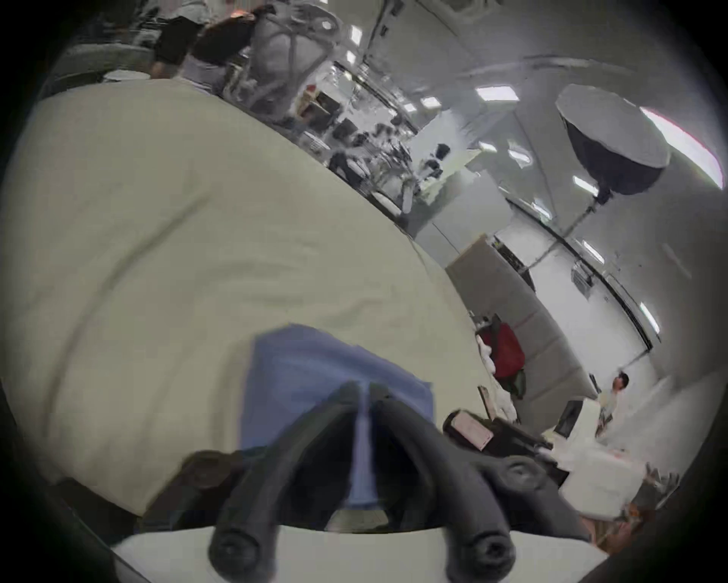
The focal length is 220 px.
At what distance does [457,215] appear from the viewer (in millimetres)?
2985

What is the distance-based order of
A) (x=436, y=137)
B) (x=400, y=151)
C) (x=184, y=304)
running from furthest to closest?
(x=436, y=137) > (x=400, y=151) > (x=184, y=304)

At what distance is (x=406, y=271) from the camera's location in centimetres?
70.9

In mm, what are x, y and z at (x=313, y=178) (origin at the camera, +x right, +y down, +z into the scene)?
(-172, -380, 651)

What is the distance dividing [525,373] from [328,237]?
36.30 inches

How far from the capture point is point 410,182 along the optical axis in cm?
279.0

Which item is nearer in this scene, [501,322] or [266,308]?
[266,308]

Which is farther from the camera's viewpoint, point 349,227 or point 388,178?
point 388,178

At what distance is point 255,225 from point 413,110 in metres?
7.72

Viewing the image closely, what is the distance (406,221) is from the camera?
3012 mm

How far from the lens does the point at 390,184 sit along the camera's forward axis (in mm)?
3533

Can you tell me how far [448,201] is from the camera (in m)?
2.96

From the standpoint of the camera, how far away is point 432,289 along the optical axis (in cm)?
81.6

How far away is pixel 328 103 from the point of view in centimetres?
484.0

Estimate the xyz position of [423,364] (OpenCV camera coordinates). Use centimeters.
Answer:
(11.6, 14.1, 39.9)

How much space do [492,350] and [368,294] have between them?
68.3cm

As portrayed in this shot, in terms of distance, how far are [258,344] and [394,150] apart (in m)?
3.57

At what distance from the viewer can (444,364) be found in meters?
0.47

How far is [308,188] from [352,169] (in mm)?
3155

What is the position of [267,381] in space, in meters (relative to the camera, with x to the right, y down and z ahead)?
(-0.086, 0.079, 0.169)

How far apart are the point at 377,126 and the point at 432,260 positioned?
117.34 inches

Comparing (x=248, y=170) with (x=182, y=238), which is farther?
(x=248, y=170)

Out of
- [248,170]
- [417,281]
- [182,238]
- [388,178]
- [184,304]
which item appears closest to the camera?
[184,304]
